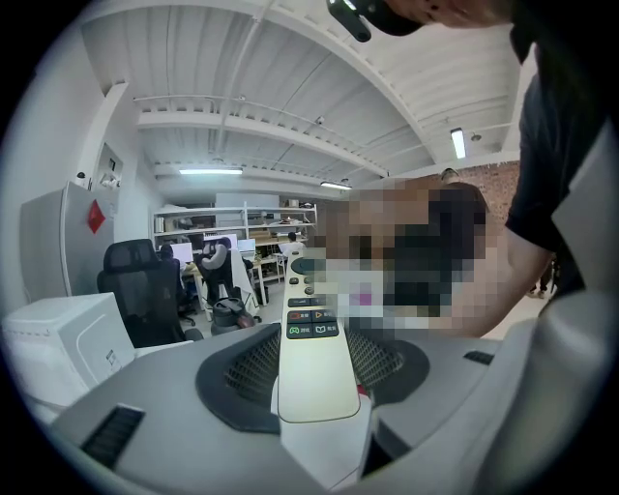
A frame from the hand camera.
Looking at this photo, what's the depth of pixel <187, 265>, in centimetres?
186 cm

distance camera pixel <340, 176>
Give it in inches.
169 in

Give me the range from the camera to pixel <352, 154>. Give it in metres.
2.93 m

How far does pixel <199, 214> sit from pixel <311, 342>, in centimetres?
364 cm

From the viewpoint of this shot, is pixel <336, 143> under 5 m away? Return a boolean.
true

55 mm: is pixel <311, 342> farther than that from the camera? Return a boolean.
true

